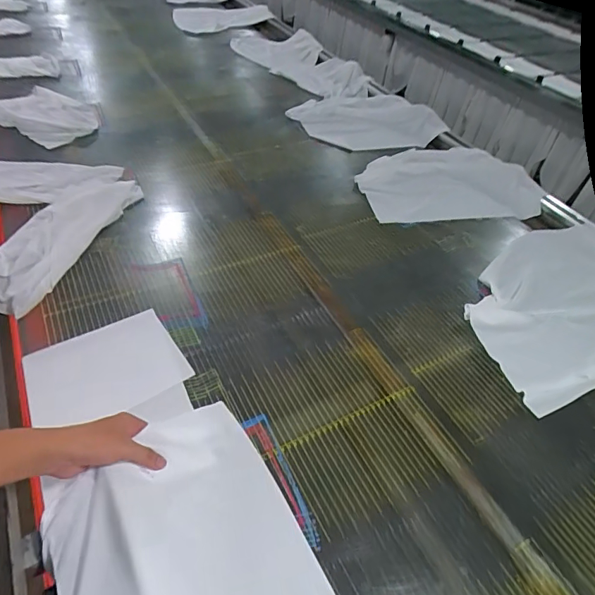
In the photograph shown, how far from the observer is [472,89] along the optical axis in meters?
2.144

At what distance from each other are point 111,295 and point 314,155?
723mm

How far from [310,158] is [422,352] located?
0.711 metres

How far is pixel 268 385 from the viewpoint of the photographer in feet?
2.360

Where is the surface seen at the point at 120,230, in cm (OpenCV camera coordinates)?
(-40.5, -15.2, 101.4)

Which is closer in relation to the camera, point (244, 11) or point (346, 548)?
point (346, 548)

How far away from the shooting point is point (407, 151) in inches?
51.26

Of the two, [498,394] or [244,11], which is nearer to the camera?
[498,394]

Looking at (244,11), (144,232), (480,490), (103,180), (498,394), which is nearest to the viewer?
(480,490)

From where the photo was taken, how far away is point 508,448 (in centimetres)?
67.3

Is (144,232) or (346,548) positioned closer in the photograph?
(346,548)

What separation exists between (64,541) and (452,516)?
1.599ft

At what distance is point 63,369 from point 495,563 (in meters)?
0.678

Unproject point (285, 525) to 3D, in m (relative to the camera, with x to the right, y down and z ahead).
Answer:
(-0.016, 0.289, 0.564)

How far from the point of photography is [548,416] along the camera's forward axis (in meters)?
0.718

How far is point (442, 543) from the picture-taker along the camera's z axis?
56.7 centimetres

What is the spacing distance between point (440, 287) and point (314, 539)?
558 millimetres

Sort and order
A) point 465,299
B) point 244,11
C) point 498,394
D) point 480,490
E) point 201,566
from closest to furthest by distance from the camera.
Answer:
point 201,566 < point 480,490 < point 498,394 < point 465,299 < point 244,11

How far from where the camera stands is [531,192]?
1.161 m

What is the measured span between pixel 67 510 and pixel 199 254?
20.87 inches

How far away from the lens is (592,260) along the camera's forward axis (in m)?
1.017

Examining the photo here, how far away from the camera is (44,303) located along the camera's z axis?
0.804 meters

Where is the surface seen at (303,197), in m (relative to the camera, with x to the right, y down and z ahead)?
(0.016, -0.272, 1.203)
